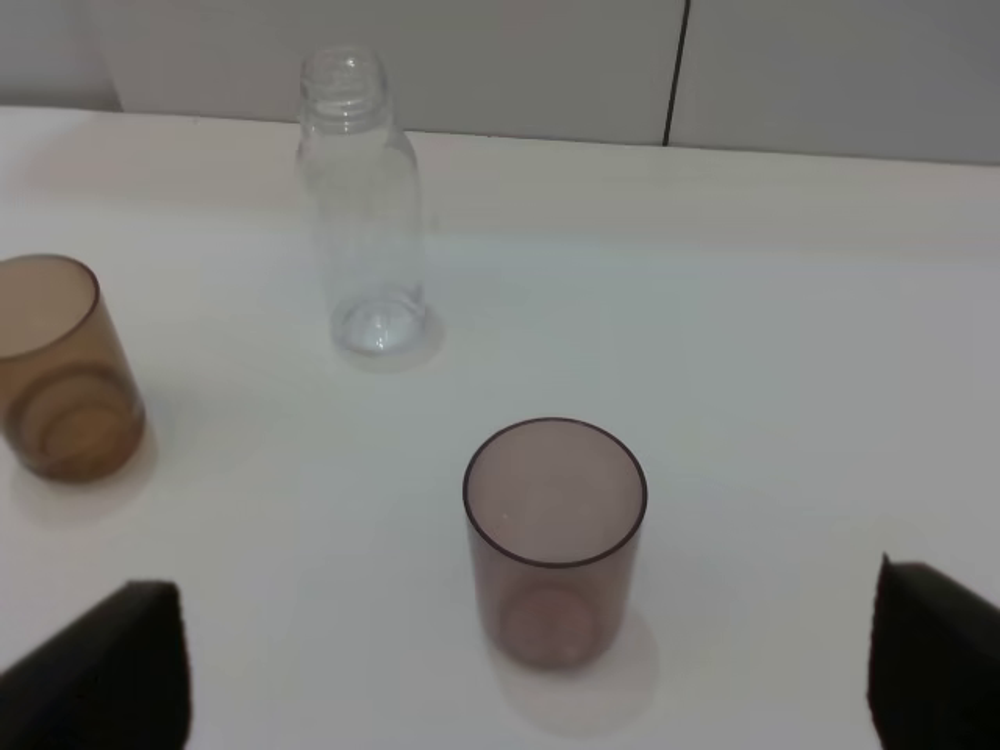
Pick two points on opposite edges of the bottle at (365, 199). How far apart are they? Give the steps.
Real size ~ 5.2 cm
Edge pixels: (315, 209), (419, 189)
Size in pixels = sqrt((419 - 315)**2 + (209 - 189)**2) = 106 px
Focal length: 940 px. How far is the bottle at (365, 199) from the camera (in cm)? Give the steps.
Depth = focal length * real size / size in pixels = 940 * 5.2 / 106 = 46.1 cm
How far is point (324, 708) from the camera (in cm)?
38.3
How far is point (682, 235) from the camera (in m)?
0.60
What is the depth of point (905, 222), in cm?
60.3
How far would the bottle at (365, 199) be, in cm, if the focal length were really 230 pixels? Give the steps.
Depth = focal length * real size / size in pixels = 230 * 5.2 / 106 = 11.3 cm
